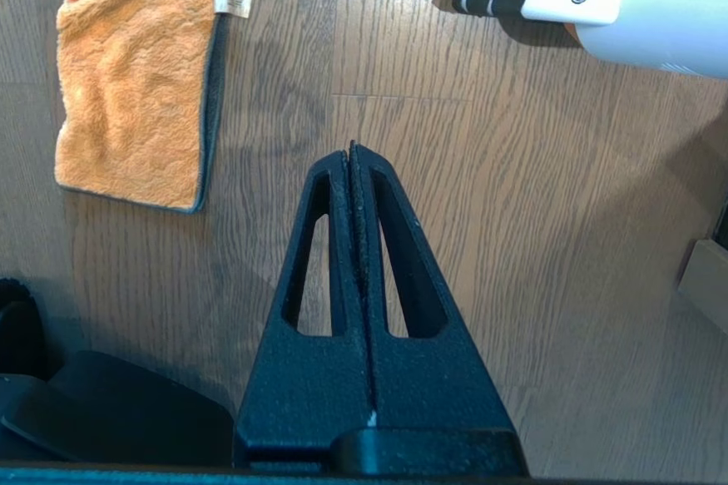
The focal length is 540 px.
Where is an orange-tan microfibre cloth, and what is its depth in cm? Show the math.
Pixel: (139, 24)
Endpoints: (58, 53), (223, 75)
Apparent size = √((223 − 58)² + (75 − 53)²) = 166 px
Physical size ≈ 13.9 cm
Depth = focal length × physical size ÷ apparent size = 540 × 13.9 ÷ 166 = 45.2 cm
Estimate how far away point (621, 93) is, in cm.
47.2
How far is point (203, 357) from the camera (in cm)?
57.2
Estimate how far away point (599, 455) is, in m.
0.622
